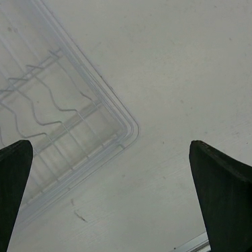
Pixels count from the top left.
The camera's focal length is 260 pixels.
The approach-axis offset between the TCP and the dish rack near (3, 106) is 21 cm.
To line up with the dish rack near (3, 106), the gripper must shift left.
